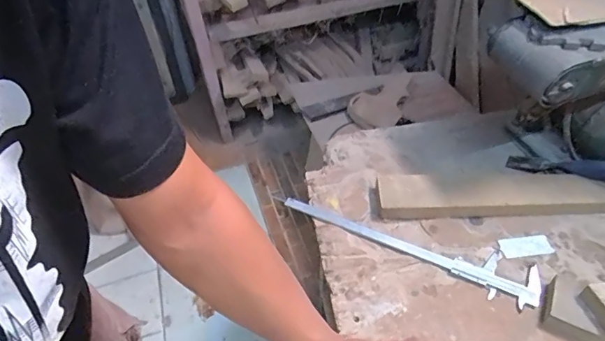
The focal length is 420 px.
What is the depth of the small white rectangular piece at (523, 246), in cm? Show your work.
Opposite edges: (499, 249), (550, 244)
True size: about 7.7 cm
Size in pixels = sqrt((550 - 499)^2 + (249 - 244)^2) = 51 px
Distance from the camera = focal length * true size / size in pixels = 420 * 7.7 / 51 = 63.4 cm
